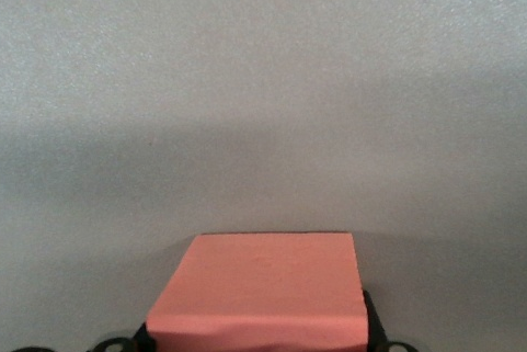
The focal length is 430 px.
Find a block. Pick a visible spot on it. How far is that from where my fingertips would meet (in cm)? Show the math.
Where the fingertips would meet: at (269, 322), depth ≈ 16.4 cm
Block: at (256, 324), depth ≈ 11.2 cm
Forward = object depth - fingertip depth = 11.2 - 16.4 = -5.2 cm
Right of the fingertips ≈ 0.0 cm
Down from the fingertips ≈ -1.9 cm
Total distance = √(forward² + right² + down²) = √((-5.2)² + 0.0² + (-1.9)²) = 5.5 cm
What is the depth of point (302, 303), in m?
0.12
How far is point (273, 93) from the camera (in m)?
0.16
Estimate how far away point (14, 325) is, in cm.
18.3
